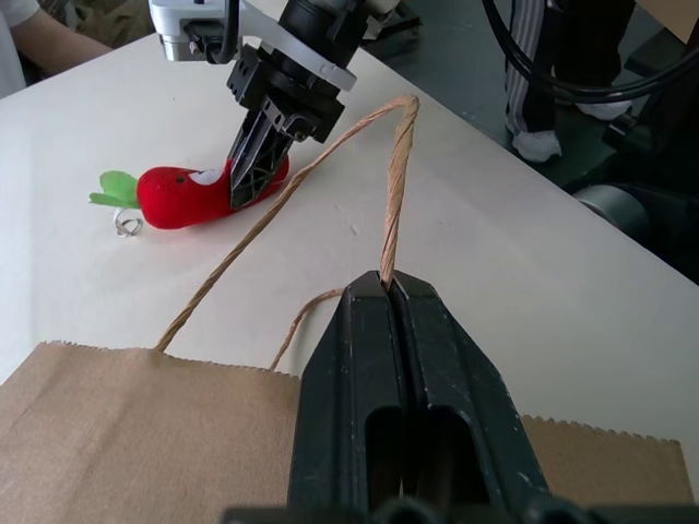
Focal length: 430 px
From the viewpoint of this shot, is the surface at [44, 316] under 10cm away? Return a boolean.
false
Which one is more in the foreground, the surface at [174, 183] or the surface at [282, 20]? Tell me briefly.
The surface at [282, 20].
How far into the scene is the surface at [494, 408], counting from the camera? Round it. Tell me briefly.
It's roughly 6cm from the lens.
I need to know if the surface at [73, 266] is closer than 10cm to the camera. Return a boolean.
false
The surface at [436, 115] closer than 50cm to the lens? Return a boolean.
true
